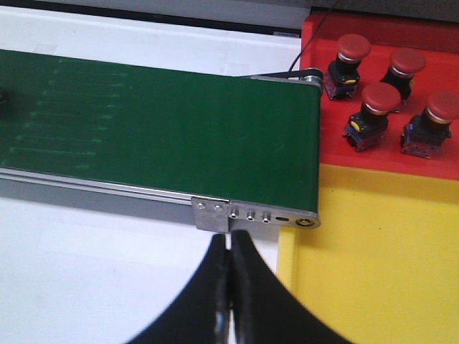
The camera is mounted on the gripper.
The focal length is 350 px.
Q1. How far above or below the gripper's pointing line is the yellow tray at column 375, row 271 in the wrist camera image?
A) 5.7 inches up B) 5.7 inches down
A1. B

Q2. Does the TCP fall short of the red button at column 354, row 46 after 20 inches along its heading?
A) Yes B) No
A2. B

Q3. Camera-to-yellow tray range?
A) 13.4 inches B) 7.0 inches
A3. A

Q4. Is the yellow tray leftward or rightward of the gripper?
A) right B) left
A4. A

Q5. Could you tell me the side and height adjustment to line the gripper up with the red button at column 354, row 46?
A) 5.4 inches to the left / 2.1 inches up B) 5.4 inches to the left / 2.1 inches down C) 5.4 inches to the right / 2.1 inches down D) 5.4 inches to the right / 2.1 inches up
A5. D

